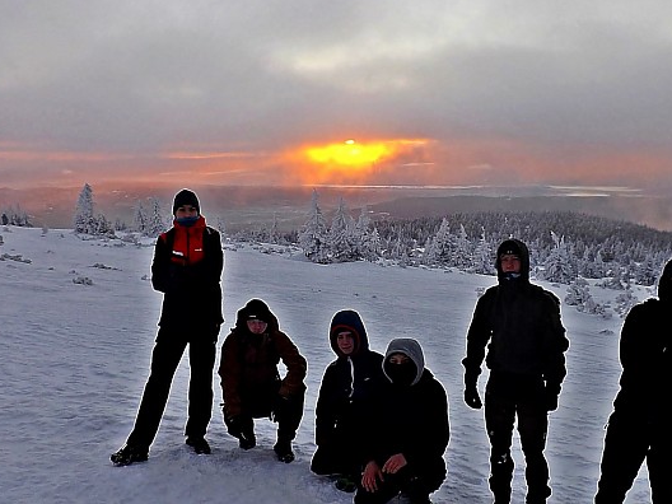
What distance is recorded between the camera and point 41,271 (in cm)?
2296

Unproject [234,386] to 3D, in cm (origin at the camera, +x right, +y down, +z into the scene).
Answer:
(-97, 130, 567)

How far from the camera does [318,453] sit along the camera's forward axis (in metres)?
5.31

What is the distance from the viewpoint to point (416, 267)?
48.2 metres

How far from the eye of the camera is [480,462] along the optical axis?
6.65 metres

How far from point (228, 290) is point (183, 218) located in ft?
65.8

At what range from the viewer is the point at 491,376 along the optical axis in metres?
4.95

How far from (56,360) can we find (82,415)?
336 centimetres

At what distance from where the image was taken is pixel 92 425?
6.48 metres

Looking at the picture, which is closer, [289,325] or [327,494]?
[327,494]

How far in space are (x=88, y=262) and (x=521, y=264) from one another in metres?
28.0

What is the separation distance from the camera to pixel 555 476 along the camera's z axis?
6512mm

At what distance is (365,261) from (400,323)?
32252 millimetres

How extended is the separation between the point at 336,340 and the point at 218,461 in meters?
1.65

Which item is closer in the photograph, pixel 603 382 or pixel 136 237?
pixel 603 382

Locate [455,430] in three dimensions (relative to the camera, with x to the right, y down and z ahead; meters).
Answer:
(1.69, 2.53, 8.03)

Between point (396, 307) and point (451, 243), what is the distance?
54118 millimetres

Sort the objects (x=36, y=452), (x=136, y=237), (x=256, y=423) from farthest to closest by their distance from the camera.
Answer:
(x=136, y=237), (x=256, y=423), (x=36, y=452)

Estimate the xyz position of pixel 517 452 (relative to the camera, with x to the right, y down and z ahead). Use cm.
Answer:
(231, 255, 716)

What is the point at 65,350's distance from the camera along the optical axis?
10681mm

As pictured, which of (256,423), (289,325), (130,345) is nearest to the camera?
(256,423)

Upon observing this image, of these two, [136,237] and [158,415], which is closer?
[158,415]

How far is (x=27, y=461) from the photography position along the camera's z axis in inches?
214
